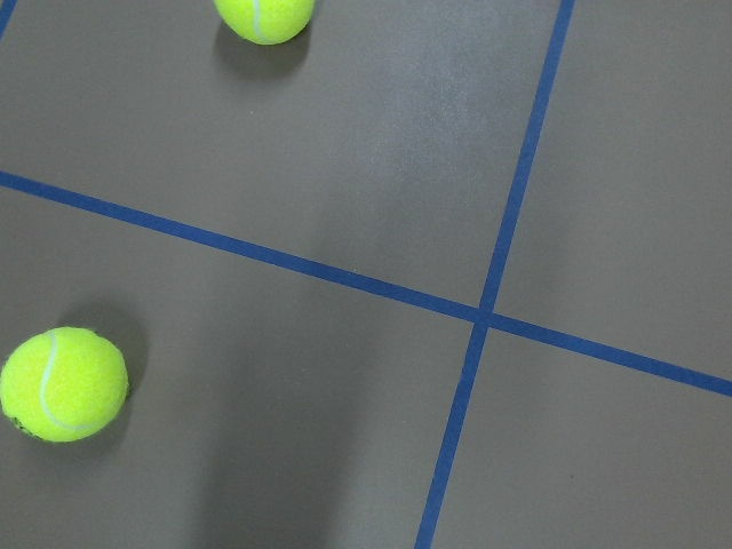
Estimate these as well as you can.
Tell me the distance from the viewpoint to pixel (5, 143). Use a full sentence.
Pixel (5, 143) is at a depth of 380 millimetres.
depth of pixel (247, 212)
Use a full sentence.
From where the picture was taken, pixel (247, 212) is about 372 millimetres away.
Say how far pixel (304, 48) is from pixel (52, 390). Use a full sentence.
The actual distance between pixel (304, 48) and pixel (52, 390) is close to 281 millimetres.
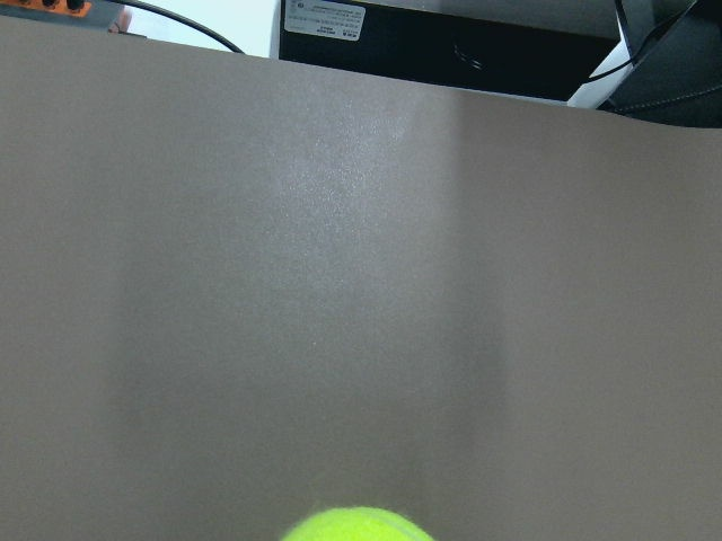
Tell me the distance from the viewpoint to pixel (219, 466). Use a full sentence.
Pixel (219, 466) is at a depth of 200 millimetres.
depth of pixel (704, 240)
Use a full sentence.
From where the picture was taken, pixel (704, 240) is about 273 millimetres away.
Say how far pixel (704, 240) is from pixel (521, 52). Use a full sentence.
The actual distance between pixel (704, 240) and pixel (521, 52) is close to 178 millimetres.
